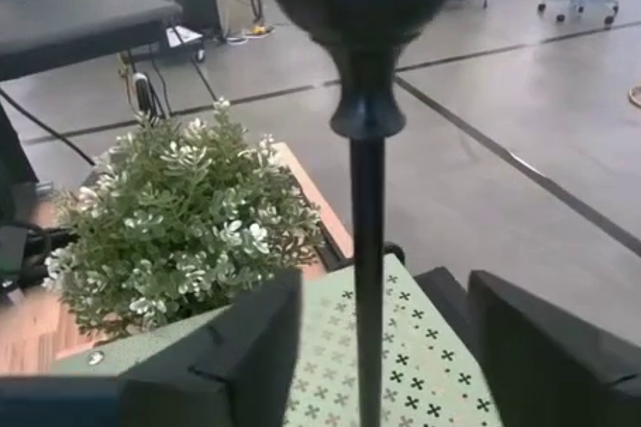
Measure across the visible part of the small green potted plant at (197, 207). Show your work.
True size ≈ 17.2 cm
Endpoints: (49, 286), (281, 164)
Apparent size = √((281 - 49)² + (286 - 164)²) = 262 px
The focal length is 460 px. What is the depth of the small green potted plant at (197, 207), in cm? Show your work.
Depth = focal length × true size / apparent size = 460 × 17.2 / 262 = 30.2 cm
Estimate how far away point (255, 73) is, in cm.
313.4
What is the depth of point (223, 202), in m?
0.280
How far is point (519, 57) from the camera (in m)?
3.289
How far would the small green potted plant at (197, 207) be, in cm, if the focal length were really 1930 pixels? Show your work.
Depth = focal length × true size / apparent size = 1930 × 17.2 / 262 = 126.7 cm
